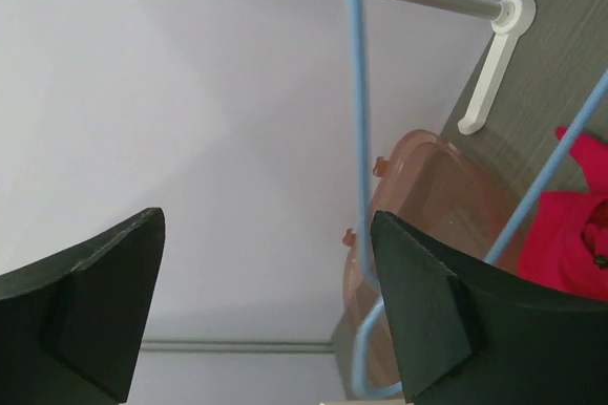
**tcp to the cloth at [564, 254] along the approach axis, how far
Report lengths in centimeters. Roughly is fine.**
The cloth lies ahead of the gripper tips, along the gripper axis, by 13cm.

**Could you work out how far sideways the hand has to go to line up with the cloth? Report lengths in centimeters. Roughly is fine.**
The lateral offset of the cloth from the gripper fingertips is 31cm to the right.

